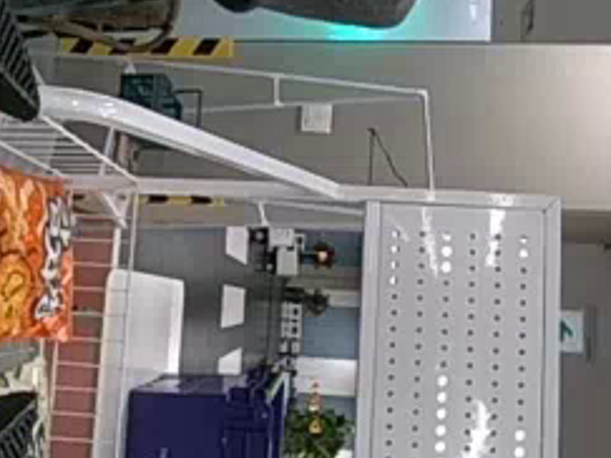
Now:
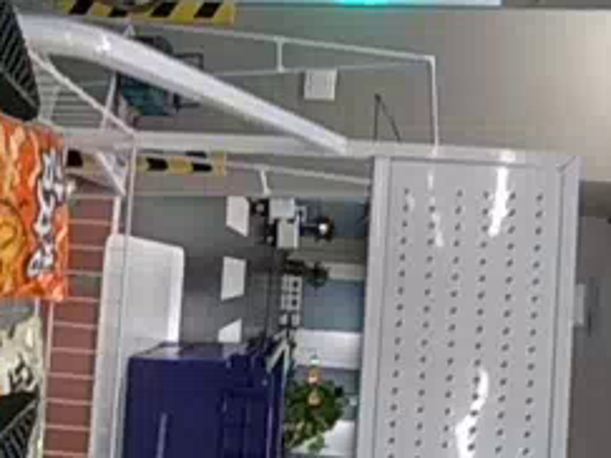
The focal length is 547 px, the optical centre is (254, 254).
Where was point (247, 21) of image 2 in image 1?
[245, 57]
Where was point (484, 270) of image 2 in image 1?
[472, 309]
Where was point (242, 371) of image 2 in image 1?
[242, 404]
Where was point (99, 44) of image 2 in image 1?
[105, 108]
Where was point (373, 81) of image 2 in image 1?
[367, 116]
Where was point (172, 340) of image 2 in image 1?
[172, 372]
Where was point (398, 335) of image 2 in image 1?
[392, 373]
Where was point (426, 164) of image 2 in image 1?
[415, 207]
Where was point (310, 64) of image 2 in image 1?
[306, 98]
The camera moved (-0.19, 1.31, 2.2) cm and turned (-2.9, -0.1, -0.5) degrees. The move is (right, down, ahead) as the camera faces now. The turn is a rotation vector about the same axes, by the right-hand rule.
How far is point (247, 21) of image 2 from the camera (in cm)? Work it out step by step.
Match in image 1: (245, 57)
Lens distortion: small
Corrected for the turn = (245, 57) rotated by (2.9, 0.1, 0.5) degrees = (248, 25)
Parallax in y = 25 - 21 = 4 px, too small to triangulate
Depth ~ 230.9 cm
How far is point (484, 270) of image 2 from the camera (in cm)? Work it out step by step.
Match in image 1: (472, 309)
Lens distortion: small
Corrected for the turn = (472, 309) rotated by (2.9, 0.1, 0.5) degrees = (472, 283)
Parallax in y = 283 - 270 = 13 px
Pixels from centre = 283 - 254 = 29 px
Depth = (focal length * move down - pixels from centre * move ahead) / parallax = (547 * 1.31 - 29 * 2.2) / 13 = (716.57 - 63.8) / 13 = 652.77 / 13 = 50.2 cm
